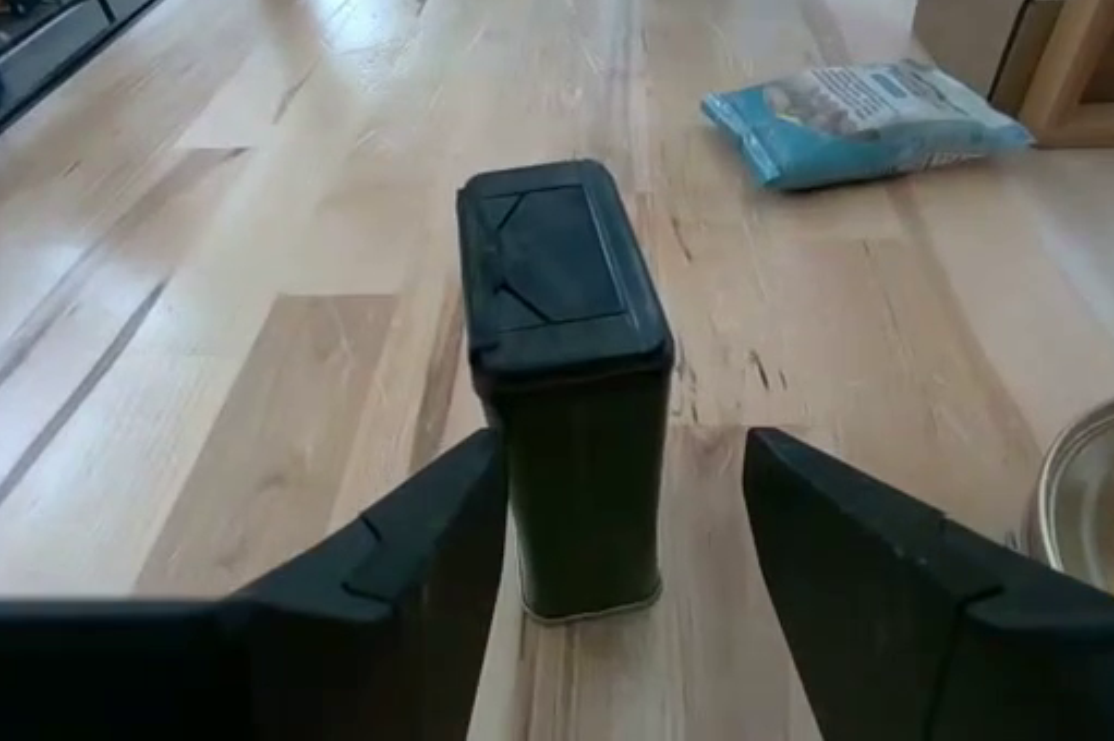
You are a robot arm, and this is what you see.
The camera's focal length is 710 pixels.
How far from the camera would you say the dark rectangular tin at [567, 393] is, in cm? The depth is 10.4 centimetres.
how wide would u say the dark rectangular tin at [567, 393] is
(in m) Around 0.028 metres across.
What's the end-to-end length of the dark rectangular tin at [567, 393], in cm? Roughly 9.6 centimetres.
